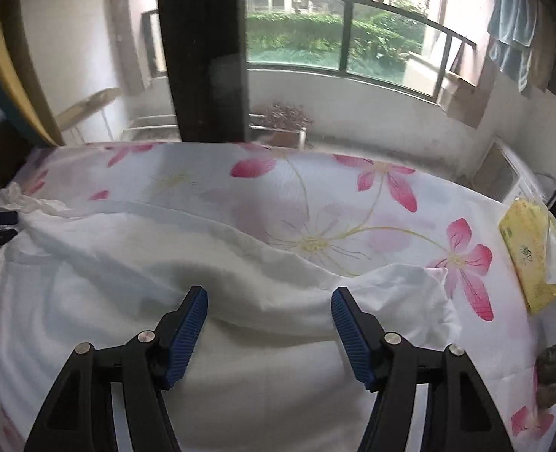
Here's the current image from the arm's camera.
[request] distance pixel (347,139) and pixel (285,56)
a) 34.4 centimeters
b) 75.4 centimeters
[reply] b)
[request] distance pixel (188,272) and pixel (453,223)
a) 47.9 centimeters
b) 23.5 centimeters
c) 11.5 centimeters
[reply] b)
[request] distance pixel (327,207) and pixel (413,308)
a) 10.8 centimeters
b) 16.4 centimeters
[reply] a)
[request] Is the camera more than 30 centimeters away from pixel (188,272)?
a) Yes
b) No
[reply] b)
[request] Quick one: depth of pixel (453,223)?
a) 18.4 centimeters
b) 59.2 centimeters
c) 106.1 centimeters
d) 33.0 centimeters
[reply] a)
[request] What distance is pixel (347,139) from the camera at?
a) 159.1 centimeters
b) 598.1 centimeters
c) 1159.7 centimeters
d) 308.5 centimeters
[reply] a)
